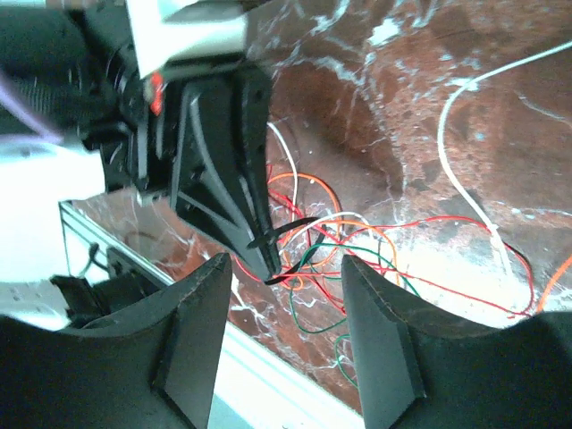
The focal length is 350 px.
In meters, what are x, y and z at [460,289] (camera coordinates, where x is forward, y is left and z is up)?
(0.242, -0.119, -0.050)

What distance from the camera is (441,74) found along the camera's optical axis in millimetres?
218

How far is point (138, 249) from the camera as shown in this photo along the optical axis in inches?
21.26

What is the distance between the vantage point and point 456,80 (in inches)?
8.41

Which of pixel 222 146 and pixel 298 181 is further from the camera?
pixel 298 181

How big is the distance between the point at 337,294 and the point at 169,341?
0.146ft

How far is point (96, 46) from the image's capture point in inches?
8.44

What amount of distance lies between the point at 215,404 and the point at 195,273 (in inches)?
17.77

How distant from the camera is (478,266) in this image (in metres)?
0.231

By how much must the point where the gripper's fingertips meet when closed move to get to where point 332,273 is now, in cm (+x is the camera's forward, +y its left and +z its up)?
(-3.4, -2.0, 0.0)

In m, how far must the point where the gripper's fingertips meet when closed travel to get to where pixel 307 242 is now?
0.172

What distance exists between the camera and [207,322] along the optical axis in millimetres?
105

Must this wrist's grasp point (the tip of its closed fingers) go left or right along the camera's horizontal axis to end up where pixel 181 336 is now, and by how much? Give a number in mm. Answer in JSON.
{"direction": "left", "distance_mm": 19}

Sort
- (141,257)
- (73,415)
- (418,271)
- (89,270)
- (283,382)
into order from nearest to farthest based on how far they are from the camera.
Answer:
(73,415), (418,271), (283,382), (141,257), (89,270)

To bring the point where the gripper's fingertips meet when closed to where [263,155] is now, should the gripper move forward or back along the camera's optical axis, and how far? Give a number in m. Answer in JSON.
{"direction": "forward", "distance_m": 0.060}

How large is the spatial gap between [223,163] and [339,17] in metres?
0.148

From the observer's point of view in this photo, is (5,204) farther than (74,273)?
No

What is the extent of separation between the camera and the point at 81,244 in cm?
68.4

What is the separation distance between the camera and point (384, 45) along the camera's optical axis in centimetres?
23.5

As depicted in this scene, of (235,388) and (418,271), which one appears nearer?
(418,271)

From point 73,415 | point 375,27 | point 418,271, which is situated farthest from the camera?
point 418,271

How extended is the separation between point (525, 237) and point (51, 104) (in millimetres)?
288

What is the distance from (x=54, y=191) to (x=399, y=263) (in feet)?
0.851

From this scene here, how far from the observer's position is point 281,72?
11.61 inches

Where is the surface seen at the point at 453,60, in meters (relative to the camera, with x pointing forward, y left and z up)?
(0.212, -0.101, 0.096)

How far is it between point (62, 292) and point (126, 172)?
0.840 feet

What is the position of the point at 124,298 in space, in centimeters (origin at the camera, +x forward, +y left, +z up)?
(49.8, 23.4, -11.6)
